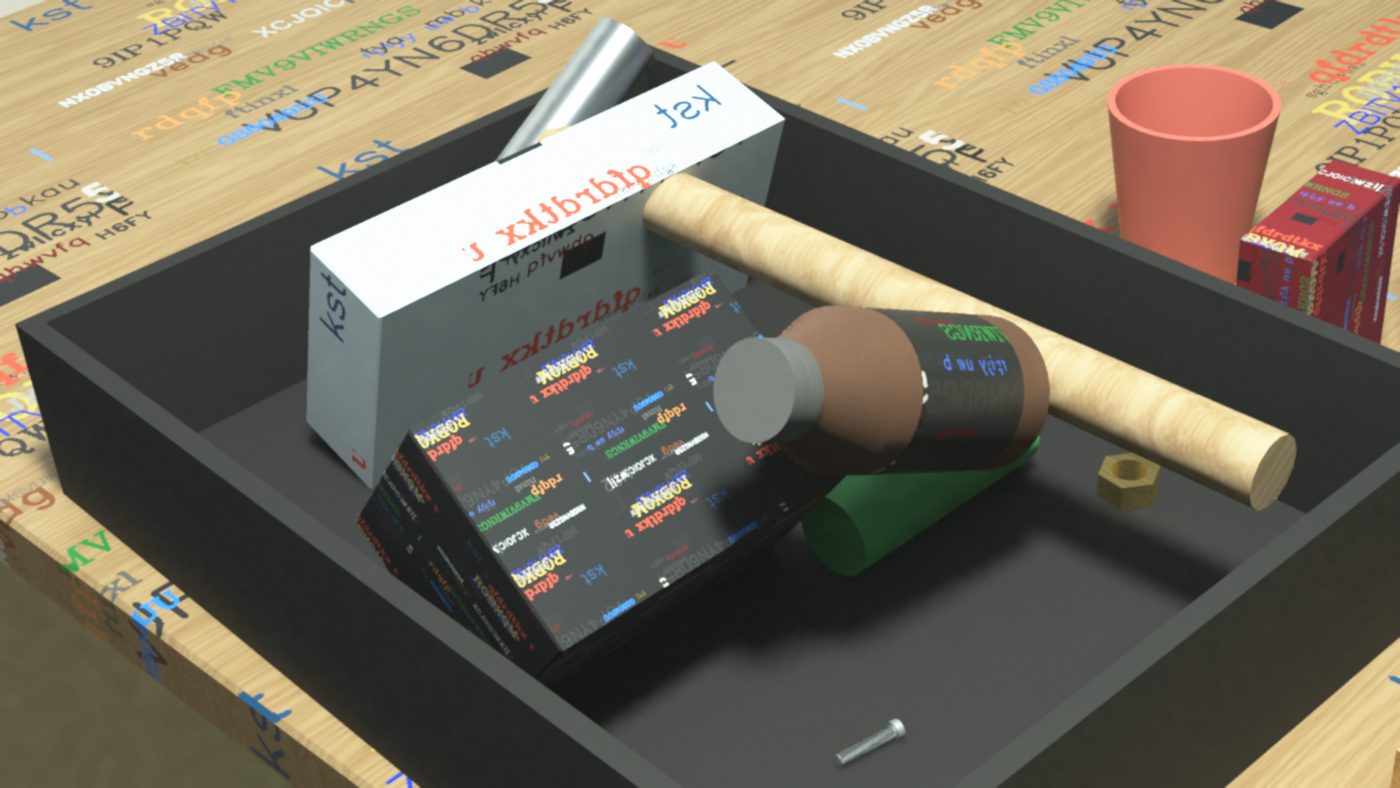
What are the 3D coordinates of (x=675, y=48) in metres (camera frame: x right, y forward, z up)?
(-0.012, 1.092, 0.176)

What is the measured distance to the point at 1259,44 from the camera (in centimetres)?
105.4

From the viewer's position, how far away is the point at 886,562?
0.732 meters

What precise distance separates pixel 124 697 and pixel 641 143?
2.543 feet

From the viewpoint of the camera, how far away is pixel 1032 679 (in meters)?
0.679

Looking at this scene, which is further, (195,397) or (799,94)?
(799,94)

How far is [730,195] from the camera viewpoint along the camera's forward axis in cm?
78.0

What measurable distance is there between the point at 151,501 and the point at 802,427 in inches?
9.85

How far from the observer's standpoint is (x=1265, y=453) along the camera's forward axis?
0.636 meters

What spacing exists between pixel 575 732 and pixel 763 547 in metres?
0.167

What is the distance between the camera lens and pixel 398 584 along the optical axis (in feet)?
2.046

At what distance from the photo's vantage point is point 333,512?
77.6cm

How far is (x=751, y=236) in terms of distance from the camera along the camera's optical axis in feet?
2.496

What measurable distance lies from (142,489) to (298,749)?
0.369ft

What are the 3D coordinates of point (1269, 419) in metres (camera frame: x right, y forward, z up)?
(0.195, 0.734, -0.009)

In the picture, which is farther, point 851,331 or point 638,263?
point 638,263

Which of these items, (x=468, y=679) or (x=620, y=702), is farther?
(x=620, y=702)
